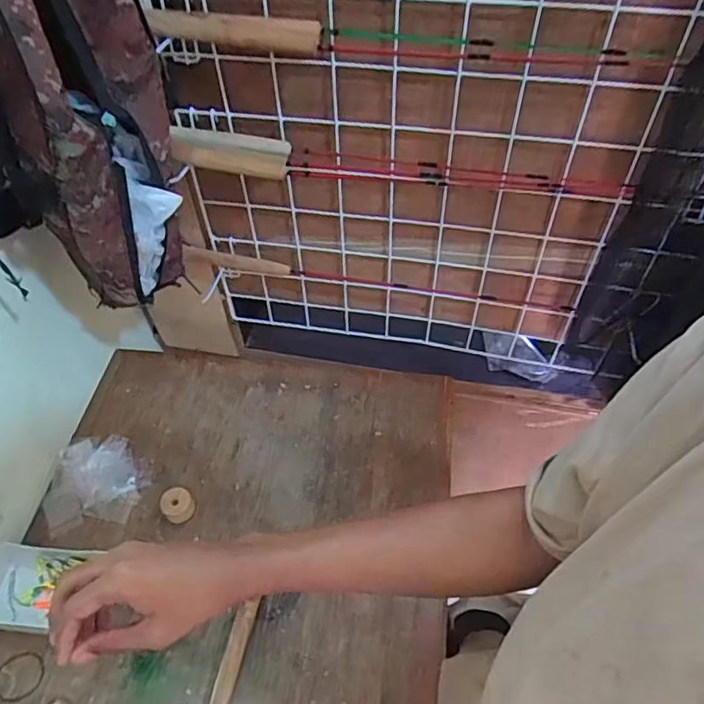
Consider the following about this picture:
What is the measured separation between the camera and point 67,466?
0.699 meters

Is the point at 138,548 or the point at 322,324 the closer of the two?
the point at 138,548

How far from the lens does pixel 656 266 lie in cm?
63.9

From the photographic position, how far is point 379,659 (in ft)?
1.904

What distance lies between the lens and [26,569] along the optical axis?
0.633 m

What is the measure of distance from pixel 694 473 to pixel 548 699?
0.155m

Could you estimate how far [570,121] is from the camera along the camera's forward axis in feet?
1.811

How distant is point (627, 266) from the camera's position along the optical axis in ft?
2.124

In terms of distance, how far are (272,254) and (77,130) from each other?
328mm

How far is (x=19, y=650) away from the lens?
0.585 m

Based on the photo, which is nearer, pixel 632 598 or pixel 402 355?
pixel 632 598

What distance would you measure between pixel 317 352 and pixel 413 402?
0.215 metres

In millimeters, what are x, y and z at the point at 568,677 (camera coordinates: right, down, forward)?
(116, 175, 302)

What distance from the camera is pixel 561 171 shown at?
0.576 metres

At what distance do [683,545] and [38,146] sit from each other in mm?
494

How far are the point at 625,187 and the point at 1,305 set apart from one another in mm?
650

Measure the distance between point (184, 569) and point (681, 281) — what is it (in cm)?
57.8

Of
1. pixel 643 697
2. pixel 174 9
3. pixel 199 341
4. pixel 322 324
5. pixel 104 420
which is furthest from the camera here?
pixel 199 341

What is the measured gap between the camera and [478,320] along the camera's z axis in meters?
0.777

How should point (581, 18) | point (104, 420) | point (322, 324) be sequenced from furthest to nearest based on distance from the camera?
point (322, 324), point (104, 420), point (581, 18)

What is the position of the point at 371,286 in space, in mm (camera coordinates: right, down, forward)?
(25, -86, 759)

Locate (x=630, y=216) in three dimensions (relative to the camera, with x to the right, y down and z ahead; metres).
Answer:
(0.287, -0.139, 0.596)

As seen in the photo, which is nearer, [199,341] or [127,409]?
[127,409]
